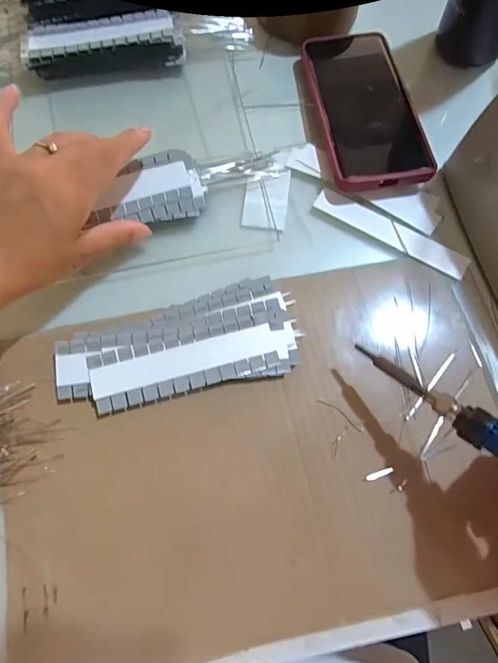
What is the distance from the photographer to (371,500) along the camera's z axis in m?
0.256

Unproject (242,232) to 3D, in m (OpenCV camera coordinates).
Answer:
(-0.006, -0.080, 0.325)

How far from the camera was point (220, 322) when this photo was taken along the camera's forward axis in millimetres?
284

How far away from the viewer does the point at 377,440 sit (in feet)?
0.877

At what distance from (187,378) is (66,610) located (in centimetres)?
15.5

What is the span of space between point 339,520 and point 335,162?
26.3 cm

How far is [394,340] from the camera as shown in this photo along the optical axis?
0.284 meters

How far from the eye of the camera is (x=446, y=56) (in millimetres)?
384

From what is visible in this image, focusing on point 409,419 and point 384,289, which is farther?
point 384,289

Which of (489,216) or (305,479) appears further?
(489,216)

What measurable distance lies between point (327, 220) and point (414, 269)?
0.078 metres

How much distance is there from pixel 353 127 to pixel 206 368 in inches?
9.44

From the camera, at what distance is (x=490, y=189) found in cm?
28.8

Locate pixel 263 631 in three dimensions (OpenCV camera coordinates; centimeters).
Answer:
(0.9, 17.6, 23.5)

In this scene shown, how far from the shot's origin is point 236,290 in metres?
0.296

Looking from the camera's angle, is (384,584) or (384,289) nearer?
(384,584)

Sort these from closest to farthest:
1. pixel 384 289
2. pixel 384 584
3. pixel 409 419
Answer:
1. pixel 384 584
2. pixel 409 419
3. pixel 384 289

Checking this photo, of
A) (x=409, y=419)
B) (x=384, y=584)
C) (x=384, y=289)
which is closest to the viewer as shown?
(x=384, y=584)

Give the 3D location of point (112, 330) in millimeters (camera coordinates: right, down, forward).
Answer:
(-96, -1, 281)

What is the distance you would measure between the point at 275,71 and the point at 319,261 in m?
0.205

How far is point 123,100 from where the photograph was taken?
1.223 ft

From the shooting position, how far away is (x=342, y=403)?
10.76 inches

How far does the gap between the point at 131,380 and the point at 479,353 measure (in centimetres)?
24.5
